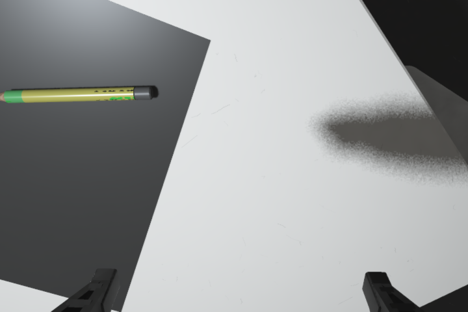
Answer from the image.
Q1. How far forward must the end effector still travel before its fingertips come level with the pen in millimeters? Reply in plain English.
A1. About 188 mm along the axis.

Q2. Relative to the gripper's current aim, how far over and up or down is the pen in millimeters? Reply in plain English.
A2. The offset is 135 mm left and 11 mm up.

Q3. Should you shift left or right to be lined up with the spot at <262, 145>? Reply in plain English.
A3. Right, no doubt.

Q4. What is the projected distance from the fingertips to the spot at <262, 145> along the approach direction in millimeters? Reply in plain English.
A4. Approx. 196 mm.

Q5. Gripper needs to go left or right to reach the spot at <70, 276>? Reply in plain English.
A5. Hmm, left.

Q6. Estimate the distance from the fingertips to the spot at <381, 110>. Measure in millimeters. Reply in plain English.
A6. The gap is 225 mm.

